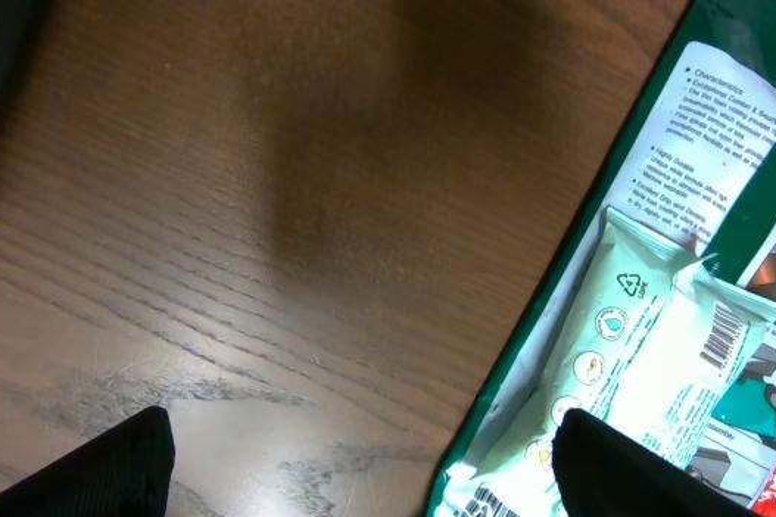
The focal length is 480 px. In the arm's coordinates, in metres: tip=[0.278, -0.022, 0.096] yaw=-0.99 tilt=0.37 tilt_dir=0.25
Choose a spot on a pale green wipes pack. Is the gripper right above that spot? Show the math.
Pale green wipes pack: at (666, 329)
Where the gripper would land: (324, 319)
Offset right in the picture ≈ 0.130 m
Offset up in the picture ≈ 0.002 m
Picture right, in the arm's axes = (cos(yaw), sin(yaw)) = (cos(-0.99), sin(-0.99)) = (0.549, -0.836)
Picture up, in the arm's axes = (-sin(yaw), cos(yaw)) = (0.836, 0.549)
Move = offset right × picture right + offset up × picture up = 0.130 × (0.549, -0.836) + 0.002 × (0.836, 0.549) = (0.073, -0.108) m
New position = tip + move = (0.278, -0.022) + (0.073, -0.108) = (0.351, -0.130) m
Distance to move = √(0.073² + (-0.108)²) = 0.130 m
Lined up (within 0.02 m)? 0.130 ≥ 0.02, so no
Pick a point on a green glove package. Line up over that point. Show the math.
Green glove package: at (711, 186)
Where the gripper would land: (324, 319)
Offset right in the picture ≈ 0.159 m
Offset up in the picture ≈ 0.058 m
Picture right, in the arm's axes = (cos(yaw), sin(yaw)) = (cos(-0.99), sin(-0.99)) = (0.549, -0.836)
Picture up, in the arm's axes = (-sin(yaw), cos(yaw)) = (0.836, 0.549)
Move = offset right × picture right + offset up × picture up = 0.159 × (0.549, -0.836) + 0.058 × (0.836, 0.549) = (0.136, -0.101) m
New position = tip + move = (0.278, -0.022) + (0.136, -0.101) = (0.414, -0.123) m
Distance to move = √(0.136² + (-0.101)²) = 0.169 m
Lined up before moving (within 0.02 m)? 0.169 ≥ 0.02, so no
